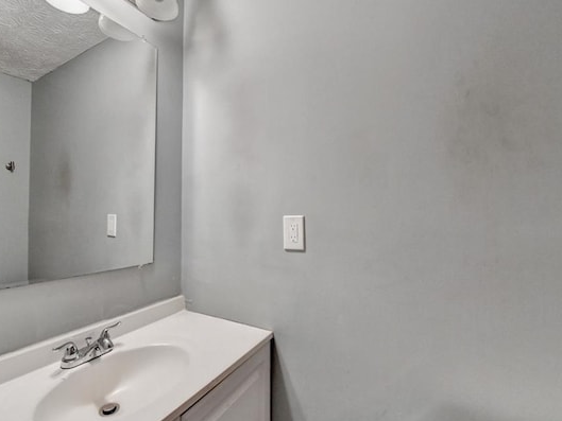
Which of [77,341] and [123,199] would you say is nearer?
[77,341]

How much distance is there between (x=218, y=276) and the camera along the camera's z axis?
1.19 m

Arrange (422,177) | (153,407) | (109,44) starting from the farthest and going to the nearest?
(109,44) → (422,177) → (153,407)

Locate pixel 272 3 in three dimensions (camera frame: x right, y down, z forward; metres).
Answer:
(-0.04, -0.81, 1.08)

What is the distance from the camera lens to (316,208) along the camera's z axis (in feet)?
3.22

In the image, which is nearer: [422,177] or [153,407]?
[153,407]

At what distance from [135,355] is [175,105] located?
3.46ft

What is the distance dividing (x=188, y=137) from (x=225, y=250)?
1.88ft

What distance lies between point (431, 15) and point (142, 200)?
119cm

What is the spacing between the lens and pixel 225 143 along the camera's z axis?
1181mm

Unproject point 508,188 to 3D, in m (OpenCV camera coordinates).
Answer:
(0.57, -0.06, 0.71)

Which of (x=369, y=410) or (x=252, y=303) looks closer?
(x=369, y=410)

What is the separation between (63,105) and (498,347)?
1.49m

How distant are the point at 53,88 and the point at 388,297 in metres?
1.27

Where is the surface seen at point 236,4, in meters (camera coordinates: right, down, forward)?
(-0.19, -0.87, 1.17)

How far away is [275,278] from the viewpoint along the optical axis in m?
1.06

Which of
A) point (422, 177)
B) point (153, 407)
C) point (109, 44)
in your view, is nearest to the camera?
point (153, 407)

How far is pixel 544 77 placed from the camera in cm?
68

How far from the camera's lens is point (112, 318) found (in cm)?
102

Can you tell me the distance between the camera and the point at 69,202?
0.94 metres

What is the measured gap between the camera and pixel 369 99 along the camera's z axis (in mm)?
896

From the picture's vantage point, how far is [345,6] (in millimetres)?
937

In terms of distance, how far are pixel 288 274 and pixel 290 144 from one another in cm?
48
